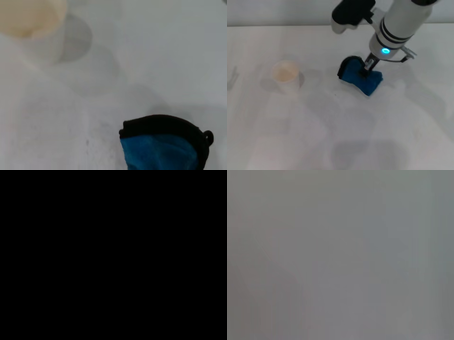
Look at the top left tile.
Check whether the distance from the camera to the surface at (139, 14) is below 0.6 m. Write 1 for yes and 0 for no. 1
If I'm looking through this camera, how far away is the surface at (78, 89)? No need to be exact. Reply in plain English. The surface at (78, 89) sits 0.30 m from the camera.
how far is the surface at (78, 89) from the surface at (147, 32) in real life
No need to be exact. Reply in plain English. Taking depth into account, the surface at (147, 32) and the surface at (78, 89) are 0.13 m apart.
Tell me how far into the scene the surface at (110, 153) sits, measured from the camera. No need to be exact. Reply in plain English. The camera depth at the surface at (110, 153) is 0.28 m.
Say the depth of the surface at (112, 98). No need to be exact. Reply in plain English. In this image, the depth of the surface at (112, 98) is roughly 0.30 m.
Distance between the surface at (64, 54) and the surface at (112, 98) please
No need to be exact. Reply in plain English. Taking depth into account, the surface at (64, 54) and the surface at (112, 98) are 0.09 m apart.
